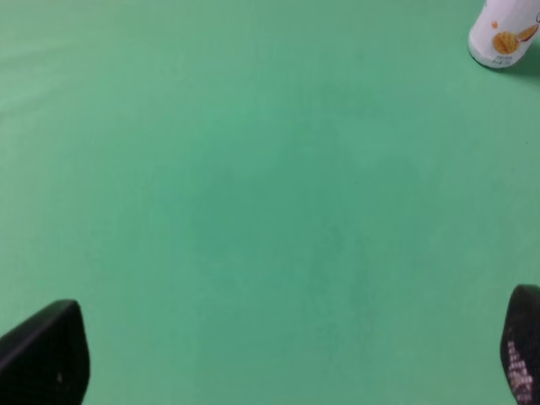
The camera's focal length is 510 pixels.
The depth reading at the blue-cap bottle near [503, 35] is 42.3 cm.
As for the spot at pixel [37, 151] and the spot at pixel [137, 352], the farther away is the spot at pixel [37, 151].
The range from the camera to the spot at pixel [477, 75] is 45.8 cm.
